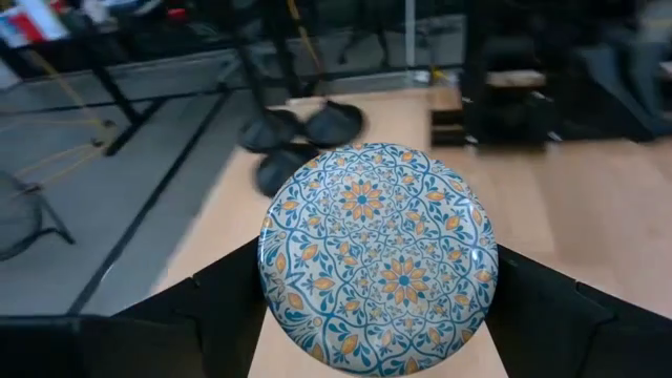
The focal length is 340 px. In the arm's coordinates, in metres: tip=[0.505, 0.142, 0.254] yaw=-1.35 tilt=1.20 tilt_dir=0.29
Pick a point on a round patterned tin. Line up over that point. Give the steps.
Round patterned tin: pixel (380, 252)
Going straight down, the gripper lands at: (370, 251)
Gap right in the image ~ 0.003 m
Gap up in the image ~ -0.017 m
Image right, in the arm's axes = (cos(yaw), sin(yaw)) = (cos(-1.35), sin(-1.35)) = (0.219, -0.976)
Image up, in the arm's axes = (-sin(yaw), cos(yaw)) = (0.976, 0.219)
Move = gap right * image right + gap up * image up = 0.003 * (0.219, -0.976) + (-0.017) * (0.976, 0.219) = (-0.016, -0.007) m
Goal = tip + move = (0.505, 0.142) + (-0.016, -0.007) = (0.489, 0.135) m
Distance to move = sqrt((-0.016)**2 + (-0.007)**2) = 0.017 m
Lined up to begin with (within 0.02 m)? 0.017 < 0.02, so yes
